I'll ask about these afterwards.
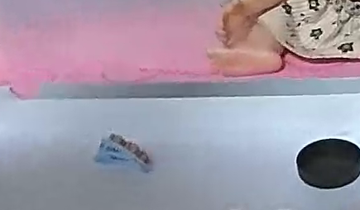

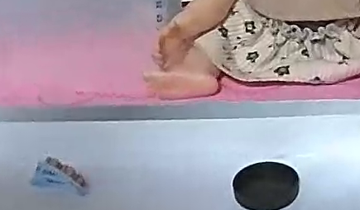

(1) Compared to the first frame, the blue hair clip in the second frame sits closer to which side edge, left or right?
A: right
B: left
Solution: B: left
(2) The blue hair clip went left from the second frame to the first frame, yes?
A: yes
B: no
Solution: B: no
